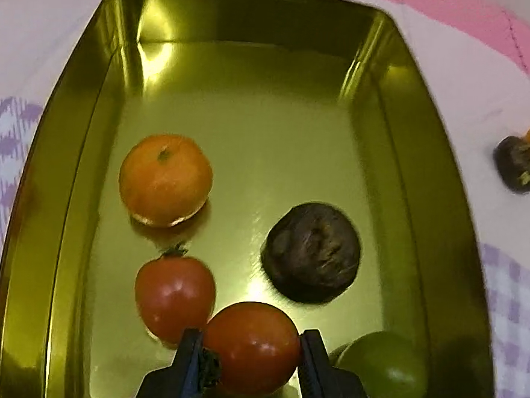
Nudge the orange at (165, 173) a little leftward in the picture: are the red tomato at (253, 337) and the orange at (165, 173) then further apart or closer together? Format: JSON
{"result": "further apart"}
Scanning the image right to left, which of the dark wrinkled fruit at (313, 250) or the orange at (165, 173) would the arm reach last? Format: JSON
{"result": "the orange"}
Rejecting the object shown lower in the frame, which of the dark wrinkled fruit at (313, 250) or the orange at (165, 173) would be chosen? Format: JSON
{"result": "the orange"}
